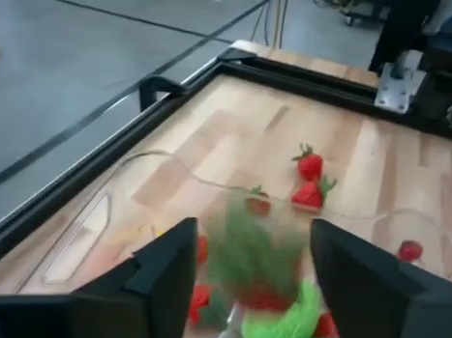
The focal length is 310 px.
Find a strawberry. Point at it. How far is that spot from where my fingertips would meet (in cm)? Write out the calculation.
Where the fingertips would meet: pixel (255, 231), depth ≈ 11.0 cm
Strawberry: pixel (308, 160), depth ≈ 38.9 cm
Ahead = object depth - fingertip depth = 38.9 - 11.0 = 27.9 cm
Right of the fingertips ≈ 9.2 cm
Down from the fingertips ≈ -4.0 cm
Distance = √(ahead² + right² + down²) = √(27.9² + 9.2² + (-4.0)²) = 29.6 cm
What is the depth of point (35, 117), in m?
1.912
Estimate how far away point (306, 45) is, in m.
2.998
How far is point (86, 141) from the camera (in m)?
1.767
